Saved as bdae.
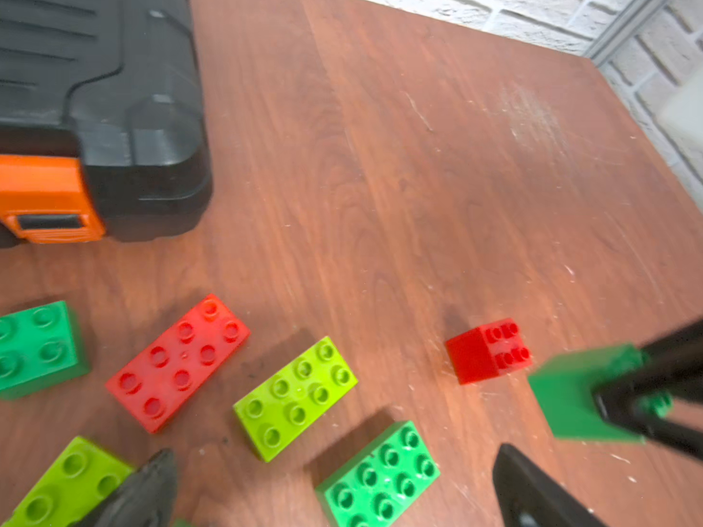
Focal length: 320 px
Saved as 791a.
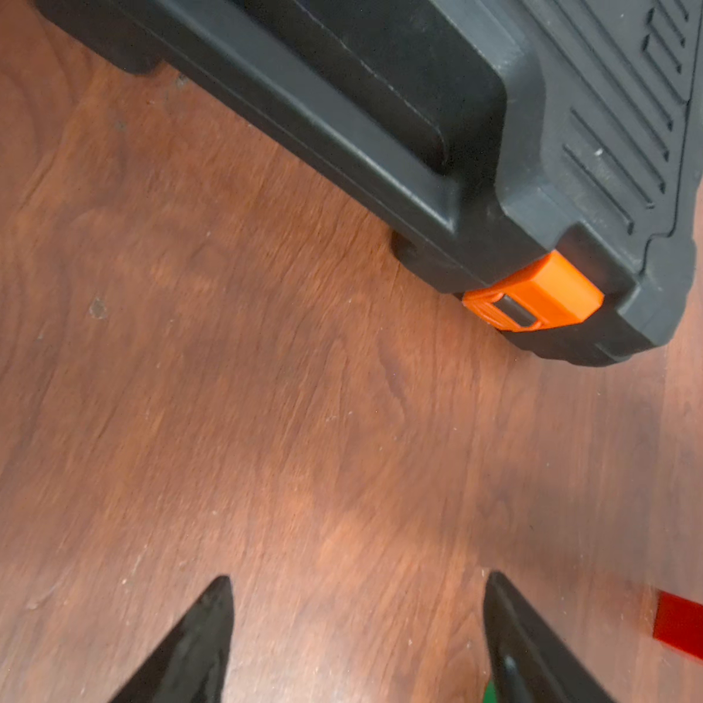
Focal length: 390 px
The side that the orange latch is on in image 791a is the right.
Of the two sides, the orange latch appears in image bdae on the left.
